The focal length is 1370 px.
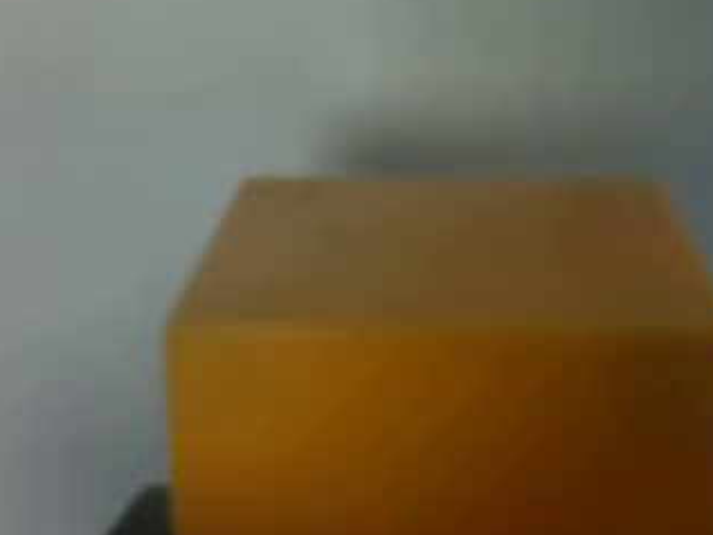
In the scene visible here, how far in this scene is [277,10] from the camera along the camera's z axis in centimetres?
14.2

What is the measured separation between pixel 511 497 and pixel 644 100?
0.058 metres

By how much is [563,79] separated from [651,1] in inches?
0.48

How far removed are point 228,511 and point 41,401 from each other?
2.36 inches

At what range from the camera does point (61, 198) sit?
0.491 feet

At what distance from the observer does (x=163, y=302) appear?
155 mm

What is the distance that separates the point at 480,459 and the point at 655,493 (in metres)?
0.014

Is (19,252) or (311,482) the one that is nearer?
(311,482)

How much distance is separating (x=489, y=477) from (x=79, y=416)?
0.070 metres

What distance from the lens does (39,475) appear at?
6.43 inches

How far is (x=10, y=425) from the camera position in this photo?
0.527 feet

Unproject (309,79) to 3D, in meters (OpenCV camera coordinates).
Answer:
(-0.005, -0.020, 0.145)

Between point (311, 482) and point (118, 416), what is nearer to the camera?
point (311, 482)

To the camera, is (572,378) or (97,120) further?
(97,120)

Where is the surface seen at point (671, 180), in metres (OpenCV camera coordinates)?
(0.035, -0.010, 0.150)

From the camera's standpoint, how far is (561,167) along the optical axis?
14.9 cm

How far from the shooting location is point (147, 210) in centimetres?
15.0

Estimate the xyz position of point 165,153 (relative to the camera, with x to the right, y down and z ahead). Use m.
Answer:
(-0.021, -0.012, 0.148)

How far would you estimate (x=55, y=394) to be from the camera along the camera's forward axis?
6.27 inches

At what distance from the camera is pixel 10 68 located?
14.4cm
